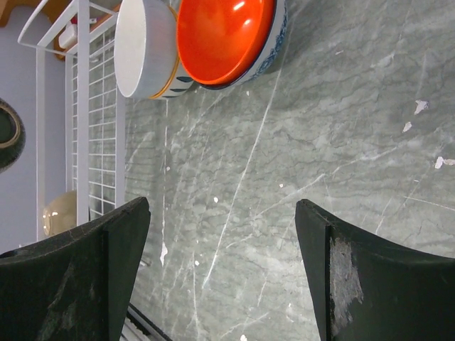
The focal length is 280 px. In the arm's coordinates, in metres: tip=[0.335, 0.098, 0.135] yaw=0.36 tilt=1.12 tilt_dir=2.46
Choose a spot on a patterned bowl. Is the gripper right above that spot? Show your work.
Patterned bowl: at (274, 44)
Spot straight below the gripper: (334, 189)
Error right in the image ≈ -0.031 m
Error up in the image ≈ 0.120 m
Image right, in the arm's axes = (cos(yaw), sin(yaw)) = (cos(0.36), sin(0.36)) = (0.936, 0.352)
Image up, in the arm's axes = (-sin(yaw), cos(yaw)) = (-0.352, 0.936)
Move = error right · image right + error up · image up = -0.031 · (0.936, 0.352) + 0.120 · (-0.352, 0.936) = (-0.071, 0.101) m
Target = tip + move = (0.335, 0.098) + (-0.071, 0.101) = (0.264, 0.199) m
Distance to move = √((-0.071)² + 0.101²) = 0.123 m
Lined up (within 0.02 m)? 0.123 ≥ 0.02, so no
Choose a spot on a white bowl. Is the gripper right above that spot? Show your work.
White bowl: at (146, 46)
Spot straight below the gripper: (334, 189)
Error right in the image ≈ -0.152 m
Error up in the image ≈ 0.141 m
Image right, in the arm's axes = (cos(yaw), sin(yaw)) = (cos(0.36), sin(0.36)) = (0.936, 0.352)
Image up, in the arm's axes = (-sin(yaw), cos(yaw)) = (-0.352, 0.936)
Move = error right · image right + error up · image up = -0.152 · (0.936, 0.352) + 0.141 · (-0.352, 0.936) = (-0.192, 0.078) m
Target = tip + move = (0.335, 0.098) + (-0.192, 0.078) = (0.143, 0.176) m
Distance to move = √((-0.192)² + 0.078²) = 0.207 m
Lined up (within 0.02 m)? 0.207 ≥ 0.02, so no
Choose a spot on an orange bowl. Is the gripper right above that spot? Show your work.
Orange bowl: at (222, 33)
Spot straight below the gripper: (334, 189)
Error right in the image ≈ -0.094 m
Error up in the image ≈ 0.151 m
Image right, in the arm's axes = (cos(yaw), sin(yaw)) = (cos(0.36), sin(0.36)) = (0.936, 0.352)
Image up, in the arm's axes = (-sin(yaw), cos(yaw)) = (-0.352, 0.936)
Move = error right · image right + error up · image up = -0.094 · (0.936, 0.352) + 0.151 · (-0.352, 0.936) = (-0.141, 0.108) m
Target = tip + move = (0.335, 0.098) + (-0.141, 0.108) = (0.194, 0.206) m
Distance to move = √((-0.141)² + 0.108²) = 0.178 m
Lined up (within 0.02 m)? 0.178 ≥ 0.02, so no
